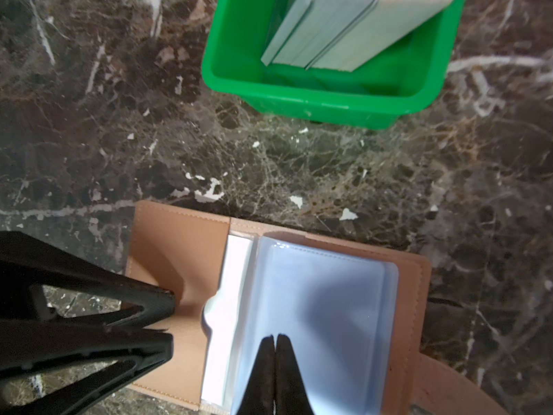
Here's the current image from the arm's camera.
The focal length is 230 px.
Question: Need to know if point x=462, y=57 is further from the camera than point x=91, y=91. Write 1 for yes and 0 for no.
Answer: 0

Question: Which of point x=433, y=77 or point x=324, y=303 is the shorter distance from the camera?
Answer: point x=433, y=77

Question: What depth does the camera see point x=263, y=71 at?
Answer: roughly 13.6 cm

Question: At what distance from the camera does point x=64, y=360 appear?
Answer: roughly 7.8 cm

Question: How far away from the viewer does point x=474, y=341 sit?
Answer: roughly 10.2 cm

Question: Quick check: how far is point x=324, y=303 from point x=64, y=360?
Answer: roughly 10.6 cm

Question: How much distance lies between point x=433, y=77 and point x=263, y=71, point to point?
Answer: roughly 8.9 cm

